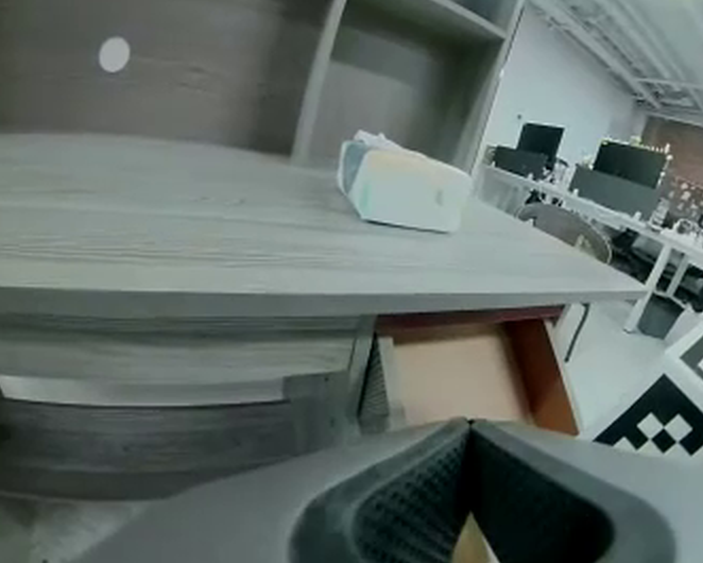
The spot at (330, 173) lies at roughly 41.5 centimetres from the camera.
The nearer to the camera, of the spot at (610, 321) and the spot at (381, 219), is the spot at (381, 219).
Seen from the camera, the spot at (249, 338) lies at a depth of 18.9 centimetres.
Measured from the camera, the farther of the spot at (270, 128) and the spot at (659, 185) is the spot at (659, 185).
